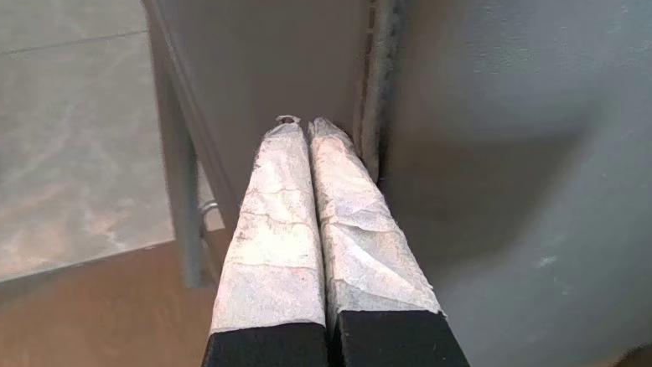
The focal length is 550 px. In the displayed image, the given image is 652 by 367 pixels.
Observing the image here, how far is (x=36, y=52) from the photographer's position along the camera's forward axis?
1.186 m

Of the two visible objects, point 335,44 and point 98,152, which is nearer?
point 335,44

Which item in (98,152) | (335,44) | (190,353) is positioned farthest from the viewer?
(98,152)

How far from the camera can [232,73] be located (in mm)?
365

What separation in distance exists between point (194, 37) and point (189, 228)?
1.285ft

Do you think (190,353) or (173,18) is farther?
(190,353)

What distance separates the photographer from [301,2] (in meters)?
0.419

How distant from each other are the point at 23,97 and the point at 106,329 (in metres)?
0.584

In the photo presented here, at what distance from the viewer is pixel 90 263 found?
2.885 feet

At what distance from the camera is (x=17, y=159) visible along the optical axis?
3.252 feet

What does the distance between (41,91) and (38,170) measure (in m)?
0.228

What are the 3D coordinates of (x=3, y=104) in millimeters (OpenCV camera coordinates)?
(-681, -168, 1073)

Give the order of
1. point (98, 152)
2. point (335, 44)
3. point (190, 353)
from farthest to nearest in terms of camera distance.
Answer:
point (98, 152)
point (190, 353)
point (335, 44)

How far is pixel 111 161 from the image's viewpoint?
3.341 ft

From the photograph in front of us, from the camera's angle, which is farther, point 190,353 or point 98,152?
point 98,152

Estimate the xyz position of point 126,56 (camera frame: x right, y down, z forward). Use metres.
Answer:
(-0.462, -0.296, 1.214)

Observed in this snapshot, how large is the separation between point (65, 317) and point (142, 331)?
125 millimetres

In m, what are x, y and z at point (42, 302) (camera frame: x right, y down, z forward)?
(-0.452, 0.190, 0.825)

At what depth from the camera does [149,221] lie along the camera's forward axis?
3.094 ft

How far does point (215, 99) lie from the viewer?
0.350m

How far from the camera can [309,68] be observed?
37.4cm

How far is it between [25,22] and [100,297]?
2.635ft

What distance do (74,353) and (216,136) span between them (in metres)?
0.622
